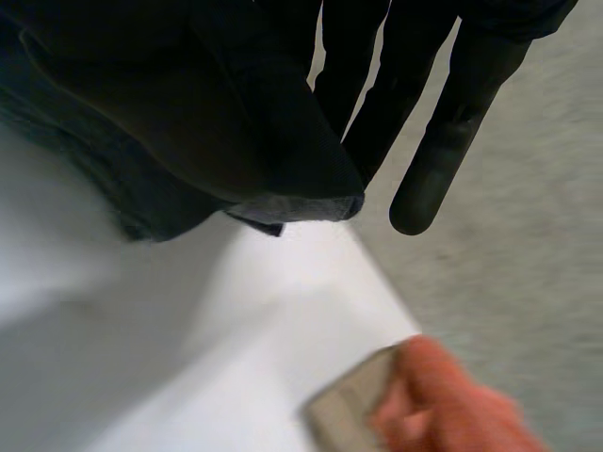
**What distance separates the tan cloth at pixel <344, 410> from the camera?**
Approximately 0.286m.

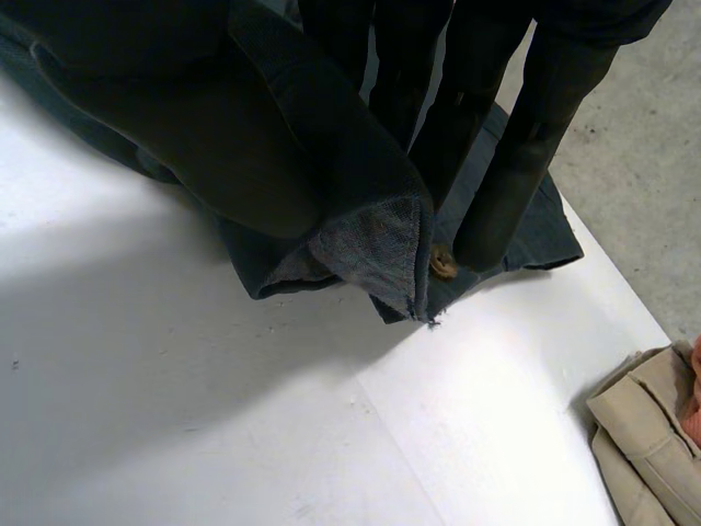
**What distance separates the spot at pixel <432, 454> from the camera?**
Approximately 0.179m.

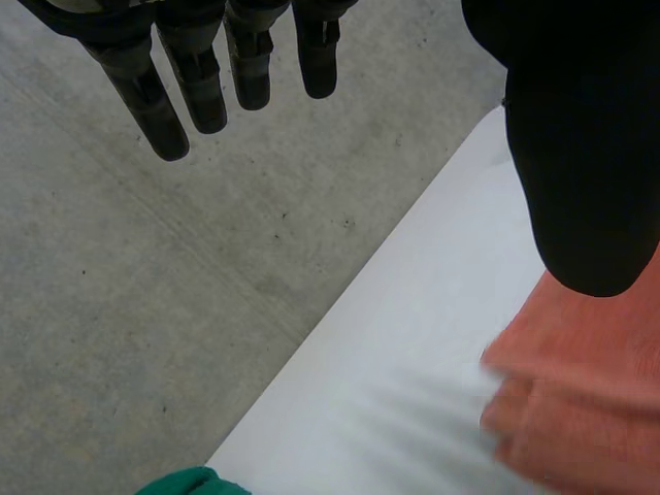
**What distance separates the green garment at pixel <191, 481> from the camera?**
Approximately 0.454m.

